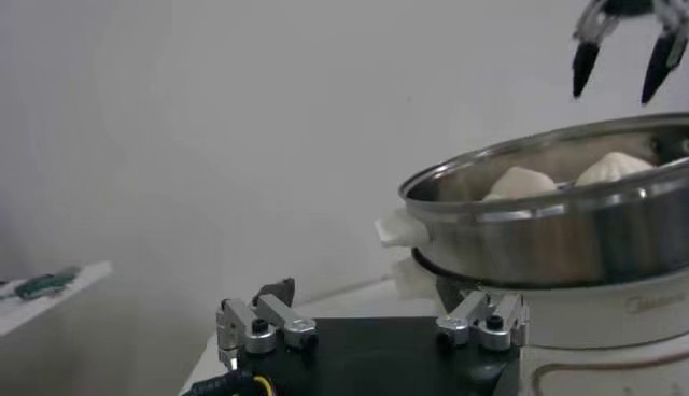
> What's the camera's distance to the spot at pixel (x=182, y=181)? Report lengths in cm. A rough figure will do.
68
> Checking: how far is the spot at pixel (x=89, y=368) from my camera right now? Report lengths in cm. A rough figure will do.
76
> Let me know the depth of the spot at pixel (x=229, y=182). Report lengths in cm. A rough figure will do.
68
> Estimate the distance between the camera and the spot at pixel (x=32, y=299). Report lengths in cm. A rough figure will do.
45
